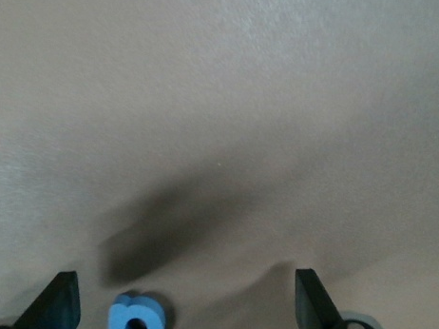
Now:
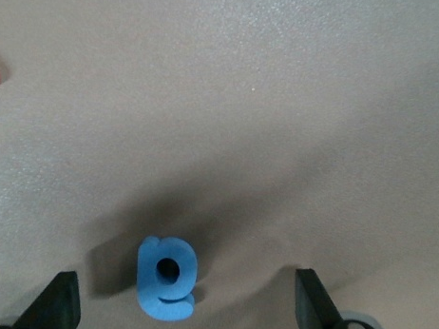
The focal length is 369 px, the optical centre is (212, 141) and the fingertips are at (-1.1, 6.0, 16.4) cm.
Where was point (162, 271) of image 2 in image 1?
[132, 328]
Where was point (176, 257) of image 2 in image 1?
[144, 317]
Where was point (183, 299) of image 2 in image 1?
out of view
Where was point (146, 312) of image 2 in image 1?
out of view
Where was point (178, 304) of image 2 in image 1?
out of view
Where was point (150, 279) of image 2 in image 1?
out of view
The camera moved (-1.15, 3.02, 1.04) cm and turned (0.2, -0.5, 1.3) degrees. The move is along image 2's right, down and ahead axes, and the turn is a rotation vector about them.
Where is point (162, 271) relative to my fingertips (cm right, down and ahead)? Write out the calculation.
Same point in image 1: (132, 328)
Lens distortion: small
Corrected for the turn = (132, 328) rotated by (-0.2, 0.5, -1.3) degrees = (139, 331)
Parallax in y = 331 − 271 = 60 px
Pixels from centre = 331 − 141 = 190 px
Depth = (focal length × move down − pixels from centre × move ahead) / parallax = (369 × 3.02 − 190 × 1.04) / 60 = (1114.38 − 197.6) / 60 = 916.78 / 60 = 15.3 cm
Right of the camera = (x − centre x) × depth / focal length = (162 − 212) × 15.3 / 369 = -2.1 cm
Down from the camera = (y − centre y) × depth / focal length = (271 − 141) × 15.3 / 369 = 5.4 cm
From the fingertips = (right, down, depth) − fingertips = (-2.1, 5.4, 15.3) − (-1.1, 6.0, 16.4) = (-1.0, -0.6, -1.1) cm
Would closing now pinch that exact spot? yes
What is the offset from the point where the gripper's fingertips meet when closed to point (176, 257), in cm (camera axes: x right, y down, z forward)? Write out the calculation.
Same point in image 1: (144, 317)
Lens distortion: small
Corrected for the turn = (144, 317) rotated by (-0.2, 0.5, -1.3) degrees = (151, 320)
Parallax in y = 320 − 257 = 63 px
Pixels from centre = 320 − 141 = 179 px
Depth = (focal length × move down − pixels from centre × move ahead) / parallax = (369 × 3.02 − 179 × 1.04) / 63 = (1114.38 − 186.16) / 63 = 928.22 / 63 = 14.7 cm
Right of the camera = (x − centre x) × depth / focal length = (176 − 212) × 14.7 / 369 = -1.4 cm
Down from the camera = (y − centre y) × depth / focal length = (257 − 141) × 14.7 / 369 = 4.6 cm
From the fingertips = (right, down, depth) − fingertips = (-1.4, 4.6, 14.7) − (-1.1, 6.0, 16.4) = (-0.3, -1.4, -1.7) cm
Would closing now pinch that exact spot? maybe
